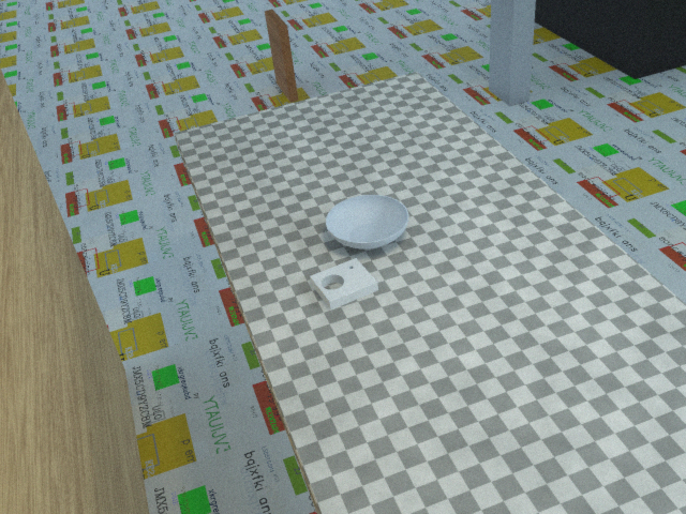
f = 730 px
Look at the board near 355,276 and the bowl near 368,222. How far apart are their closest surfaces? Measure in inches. approx. 0.7 inches
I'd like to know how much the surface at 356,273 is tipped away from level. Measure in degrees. approx. 2°
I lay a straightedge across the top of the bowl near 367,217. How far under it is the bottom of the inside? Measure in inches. approx. 1.3 inches
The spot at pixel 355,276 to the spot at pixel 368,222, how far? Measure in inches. approx. 6.1 inches
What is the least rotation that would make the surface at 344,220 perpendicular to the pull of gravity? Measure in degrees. approx. 38°
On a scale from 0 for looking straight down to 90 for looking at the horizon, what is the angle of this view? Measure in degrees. approx. 52°
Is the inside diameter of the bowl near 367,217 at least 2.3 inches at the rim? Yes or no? yes
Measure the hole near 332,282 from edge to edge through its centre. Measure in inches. approx. 1.4 inches
